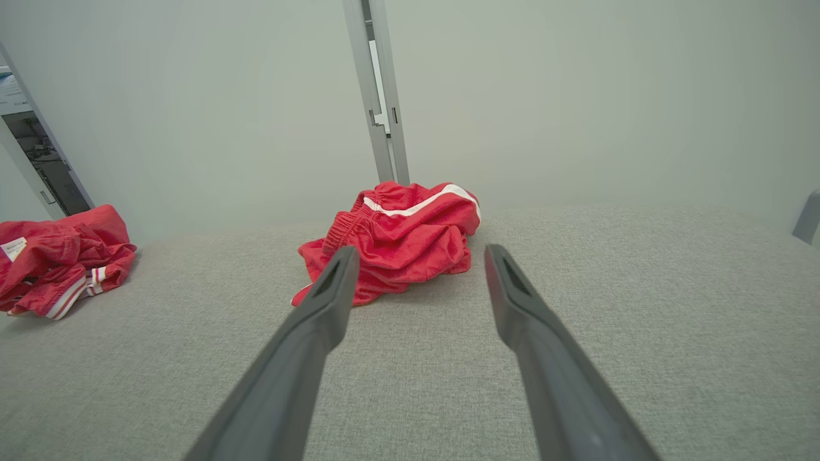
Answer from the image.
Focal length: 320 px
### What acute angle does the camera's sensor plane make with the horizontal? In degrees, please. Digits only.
62

